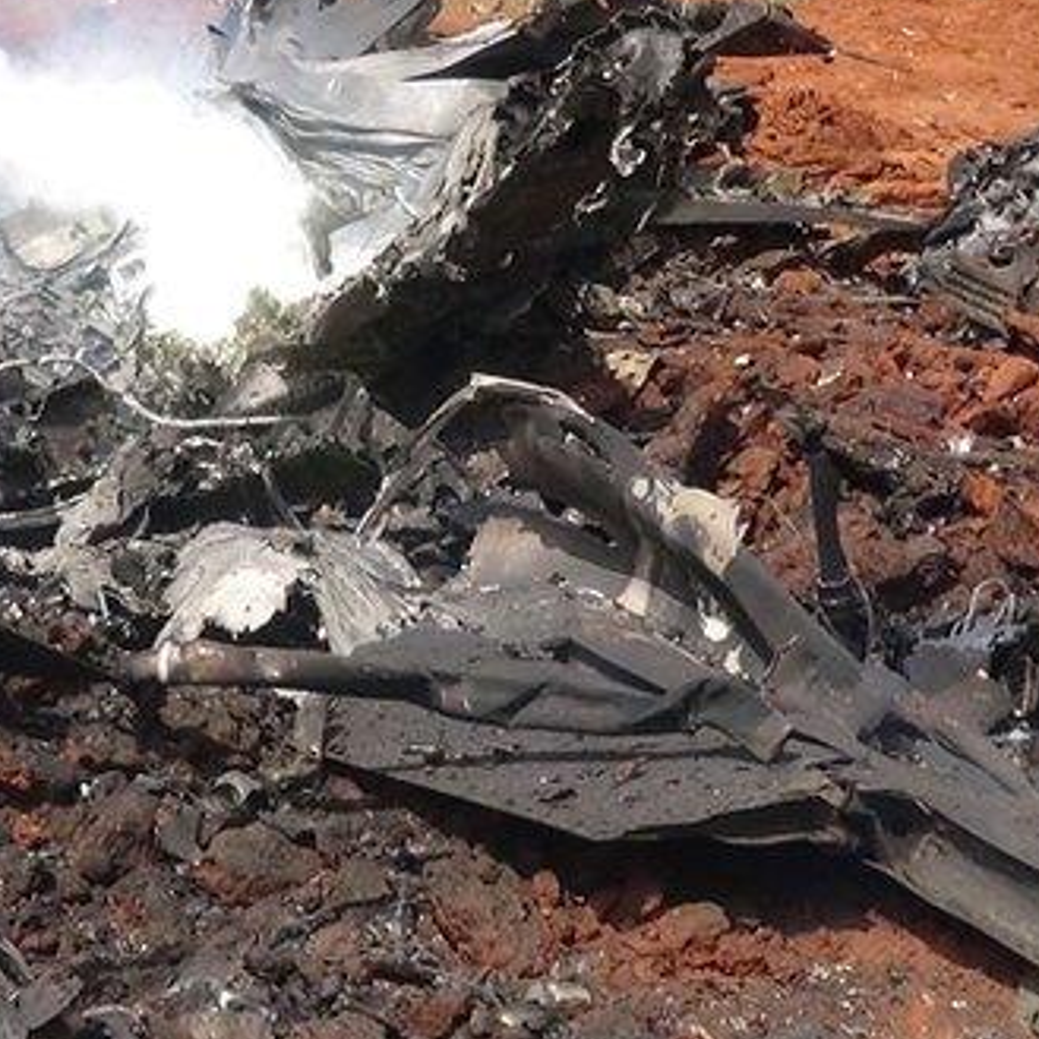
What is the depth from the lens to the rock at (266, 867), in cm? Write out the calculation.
Edge pixels: (203, 883), (317, 852)
Physical size across the view ≈ 28.7 cm
Size in the image = √((317 − 203)² + (883 − 852)²) = 118 px
Focal length ≈ 2300 px
Depth = focal length × physical size ÷ size in the image = 2300 × 28.7 ÷ 118 = 559.4 cm
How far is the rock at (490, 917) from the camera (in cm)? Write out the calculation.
Edge pixels: (431, 865), (535, 964)
Physical size across the view ≈ 34.5 cm
Size in the image = √((535 − 431)² + (964 − 865)²) = 144 px
Depth = focal length × physical size ÷ size in the image = 2300 × 34.5 ÷ 144 = 551.0 cm
